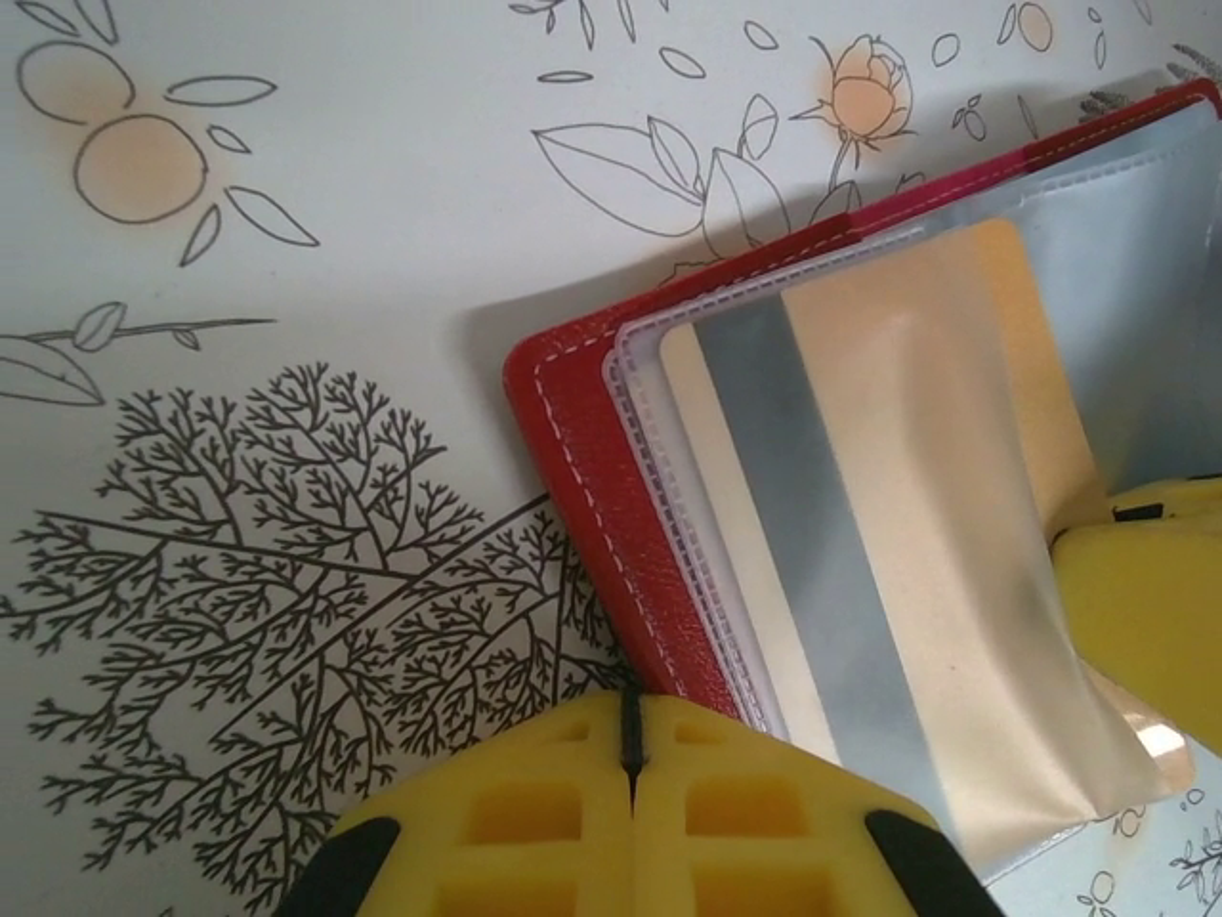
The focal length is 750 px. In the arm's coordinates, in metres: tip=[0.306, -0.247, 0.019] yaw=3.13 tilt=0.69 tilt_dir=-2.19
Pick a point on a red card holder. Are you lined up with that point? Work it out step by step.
Red card holder: pixel (583, 449)
Where the gripper would land if it went straight down: (619, 725)
Gap right in the picture ≈ -0.008 m
Gap up in the picture ≈ 0.035 m
Picture right, in the arm's axes = (cos(yaw), sin(yaw)) = (cos(3.13), sin(3.13)) = (-1.000, 0.012)
Picture up, in the arm's axes = (-sin(yaw), cos(yaw)) = (-0.012, -1.000)
Move = gap right · picture right + gap up · picture up = -0.008 · (-1.000, 0.012) + 0.035 · (-0.012, -1.000) = (0.008, -0.035) m
Target = tip + move = (0.306, -0.247) + (0.008, -0.035) = (0.314, -0.282) m
Distance to move = √(0.008² + (-0.035)²) = 0.036 m
Lined up (within 0.02 m)? 0.036 ≥ 0.02, so no
